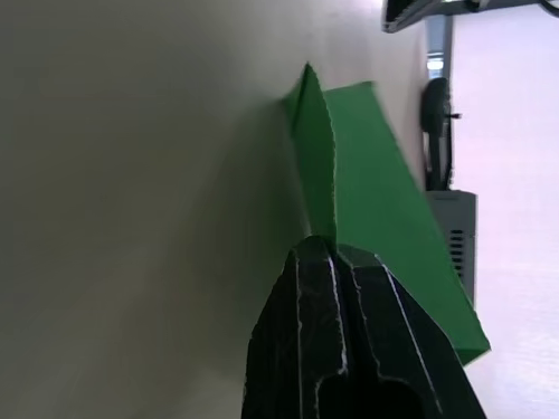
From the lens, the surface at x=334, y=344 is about 6.2 cm away.
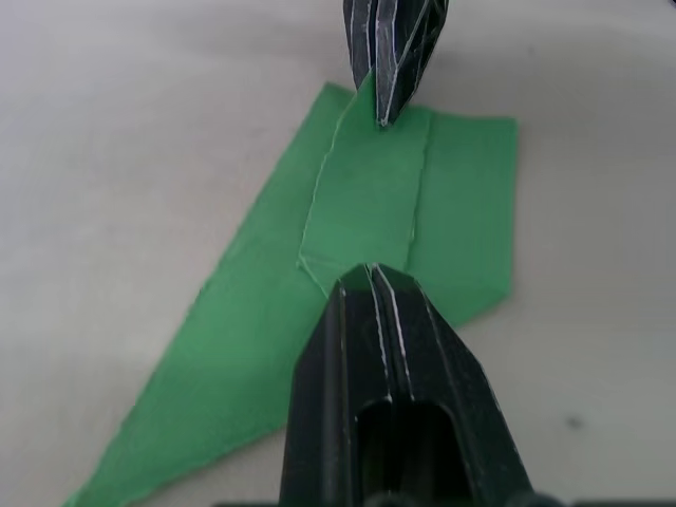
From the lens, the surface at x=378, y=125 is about 13.6 cm away.
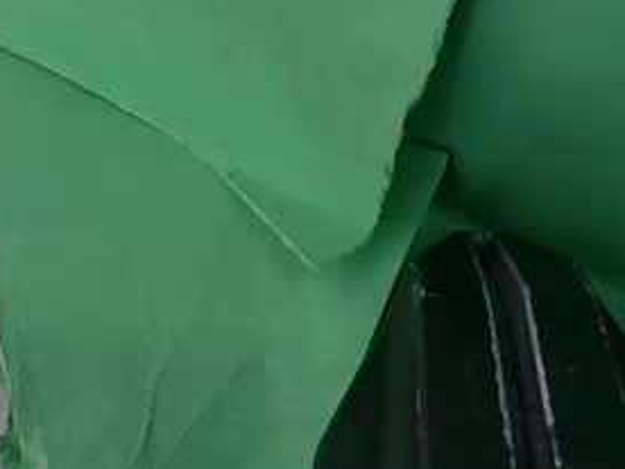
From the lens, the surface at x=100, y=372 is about 8.8 cm away.
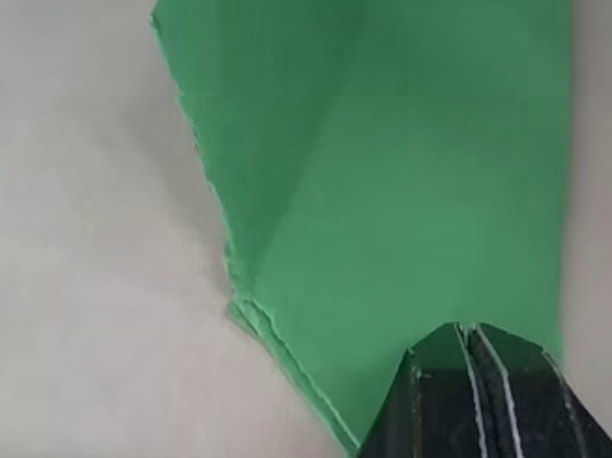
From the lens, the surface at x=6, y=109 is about 13.2 cm away.
